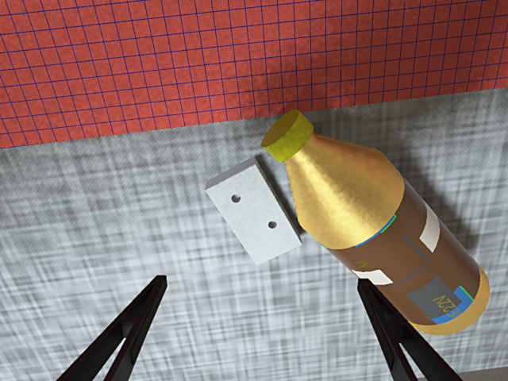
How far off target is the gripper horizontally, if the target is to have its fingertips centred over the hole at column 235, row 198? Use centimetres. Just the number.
2
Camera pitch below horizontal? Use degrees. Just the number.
64
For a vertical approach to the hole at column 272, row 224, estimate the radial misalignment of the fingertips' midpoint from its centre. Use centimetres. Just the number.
4
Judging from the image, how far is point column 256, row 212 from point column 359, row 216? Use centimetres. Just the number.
8
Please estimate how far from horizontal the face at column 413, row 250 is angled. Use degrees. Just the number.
16
